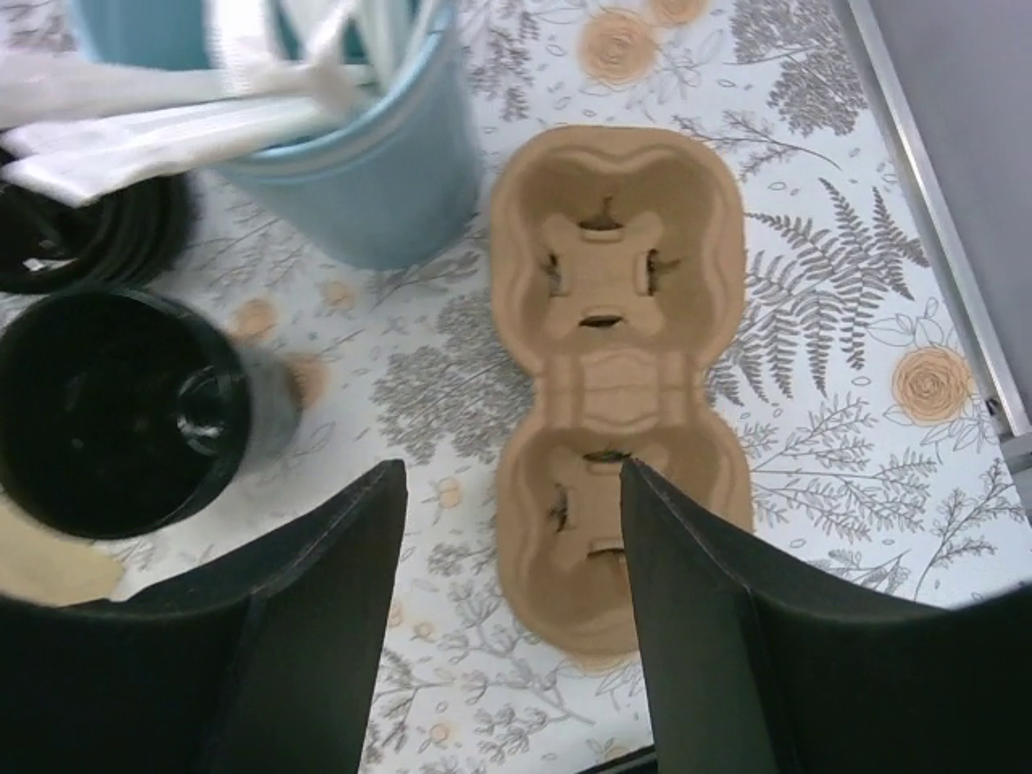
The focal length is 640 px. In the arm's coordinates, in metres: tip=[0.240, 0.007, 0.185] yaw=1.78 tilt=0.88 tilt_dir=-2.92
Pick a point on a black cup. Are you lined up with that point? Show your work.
Black cup: pixel (134, 411)
Going straight down, the gripper lands at: (519, 443)
Error right in the image ≈ -0.173 m
Error up in the image ≈ 0.012 m
Image right, in the arm's axes = (cos(yaw), sin(yaw)) = (cos(1.78), sin(1.78)) = (-0.208, 0.978)
Image up, in the arm's axes = (-sin(yaw), cos(yaw)) = (-0.978, -0.208)
Move = error right · image right + error up · image up = -0.173 · (-0.208, 0.978) + 0.012 · (-0.978, -0.208) = (0.024, -0.172) m
Goal = tip + move = (0.240, 0.007) + (0.024, -0.172) = (0.264, -0.165) m
Length of the move = √(0.024² + (-0.172)²) = 0.174 m
Lined up (within 0.02 m)? 0.174 ≥ 0.02, so no
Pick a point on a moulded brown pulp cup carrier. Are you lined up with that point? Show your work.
Moulded brown pulp cup carrier: pixel (618, 224)
Going straight down, the gripper lands at: (519, 443)
Error right in the image ≈ 0.047 m
Error up in the image ≈ 0.100 m
Image right, in the arm's axes = (cos(yaw), sin(yaw)) = (cos(1.78), sin(1.78)) = (-0.208, 0.978)
Image up, in the arm's axes = (-sin(yaw), cos(yaw)) = (-0.978, -0.208)
Move = error right · image right + error up · image up = 0.047 · (-0.208, 0.978) + 0.100 · (-0.978, -0.208) = (-0.108, 0.025) m
Goal = tip + move = (0.240, 0.007) + (-0.108, 0.025) = (0.132, 0.032) m
Length of the move = √((-0.108)² + 0.025²) = 0.111 m
Lined up (within 0.02 m)? 0.111 ≥ 0.02, so no
